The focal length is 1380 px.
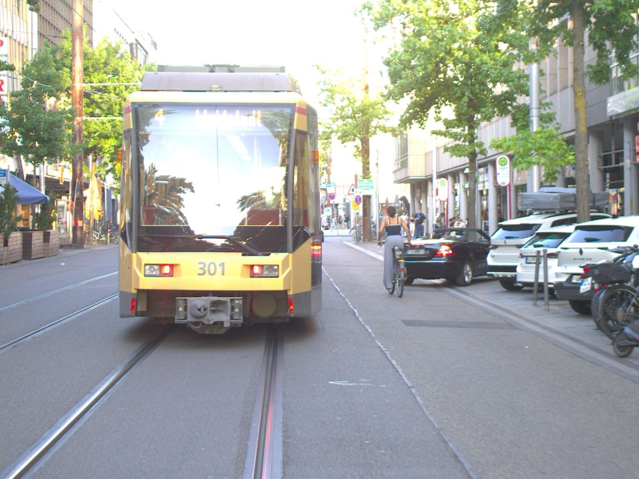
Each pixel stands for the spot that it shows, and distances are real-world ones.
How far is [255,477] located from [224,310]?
6.98m

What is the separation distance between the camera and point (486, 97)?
40160 millimetres

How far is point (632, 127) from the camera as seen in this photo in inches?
1576

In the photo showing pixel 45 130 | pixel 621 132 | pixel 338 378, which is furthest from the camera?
pixel 45 130

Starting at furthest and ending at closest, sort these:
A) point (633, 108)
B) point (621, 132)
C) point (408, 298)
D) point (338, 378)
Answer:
point (621, 132)
point (633, 108)
point (408, 298)
point (338, 378)

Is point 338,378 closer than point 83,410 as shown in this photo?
No

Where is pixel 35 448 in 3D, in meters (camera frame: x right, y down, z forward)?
(-1.91, 1.40, 9.24)

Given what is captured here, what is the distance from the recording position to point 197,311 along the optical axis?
15.0 metres

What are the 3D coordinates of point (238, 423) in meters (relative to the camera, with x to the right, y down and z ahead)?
(-0.61, 1.36, 10.27)

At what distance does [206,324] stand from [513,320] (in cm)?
784

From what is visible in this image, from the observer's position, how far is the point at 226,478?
316 inches

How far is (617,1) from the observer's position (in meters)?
23.0

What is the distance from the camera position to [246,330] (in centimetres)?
1606

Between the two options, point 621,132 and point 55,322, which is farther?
point 621,132

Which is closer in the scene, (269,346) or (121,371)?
(121,371)

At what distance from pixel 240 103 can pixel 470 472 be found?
827 cm

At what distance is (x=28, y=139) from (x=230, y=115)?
40.4 meters

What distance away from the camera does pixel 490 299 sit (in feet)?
89.7

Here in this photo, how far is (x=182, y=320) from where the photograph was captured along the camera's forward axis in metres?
16.4

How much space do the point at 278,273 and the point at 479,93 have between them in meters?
23.0

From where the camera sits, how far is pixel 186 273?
15.4m

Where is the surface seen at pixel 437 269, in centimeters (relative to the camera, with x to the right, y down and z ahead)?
(268, 67, 3128)

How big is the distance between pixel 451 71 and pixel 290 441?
29367 millimetres
